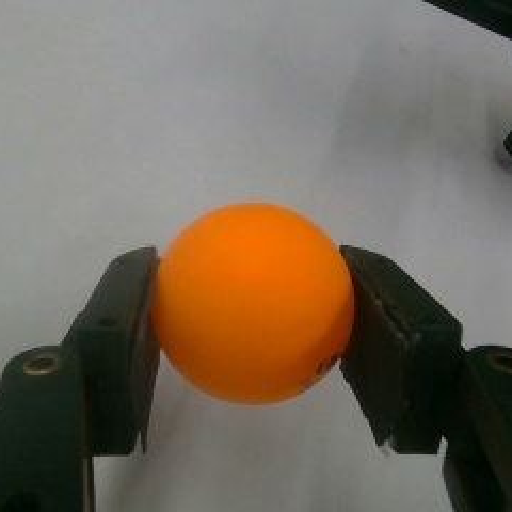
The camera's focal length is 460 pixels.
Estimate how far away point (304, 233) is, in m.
0.08
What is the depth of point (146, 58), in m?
0.23
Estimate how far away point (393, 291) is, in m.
0.07
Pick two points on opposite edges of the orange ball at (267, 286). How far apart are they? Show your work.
Physical size ≈ 3.4 cm
Edges: (181, 373), (322, 233)
Size in the image = √((322 − 181)² + (373 − 233)²) = 199 px
